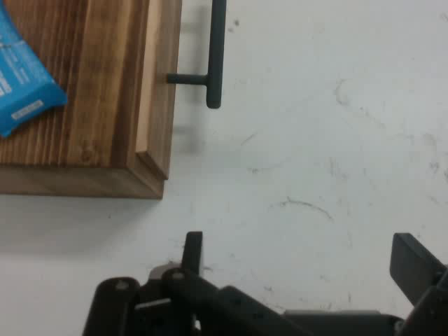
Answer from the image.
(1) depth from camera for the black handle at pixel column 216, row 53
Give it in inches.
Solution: approx. 16.7 in
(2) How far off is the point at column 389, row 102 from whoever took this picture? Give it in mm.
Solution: approx. 481 mm
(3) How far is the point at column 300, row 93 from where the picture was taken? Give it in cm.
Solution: approx. 48.8 cm
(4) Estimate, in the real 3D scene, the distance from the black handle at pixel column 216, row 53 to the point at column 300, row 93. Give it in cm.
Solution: approx. 11.9 cm
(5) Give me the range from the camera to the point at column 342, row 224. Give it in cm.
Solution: approx. 45.2 cm
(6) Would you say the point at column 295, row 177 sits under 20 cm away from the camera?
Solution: no
